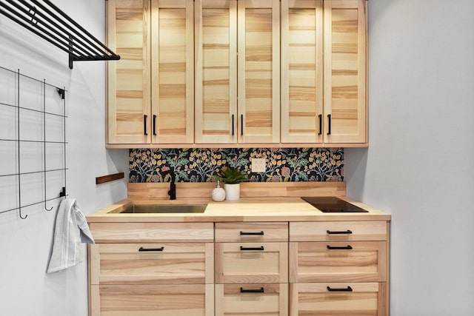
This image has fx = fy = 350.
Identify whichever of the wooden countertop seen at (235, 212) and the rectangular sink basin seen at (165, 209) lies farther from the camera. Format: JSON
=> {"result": "rectangular sink basin"}
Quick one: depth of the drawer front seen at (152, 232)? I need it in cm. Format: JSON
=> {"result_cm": 209.0}
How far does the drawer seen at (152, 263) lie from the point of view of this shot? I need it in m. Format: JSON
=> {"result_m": 2.101}
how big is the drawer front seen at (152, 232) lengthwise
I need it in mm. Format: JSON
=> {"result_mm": 732}
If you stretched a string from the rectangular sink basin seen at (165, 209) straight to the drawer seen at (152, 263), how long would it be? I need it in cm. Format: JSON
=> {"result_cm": 52.0}
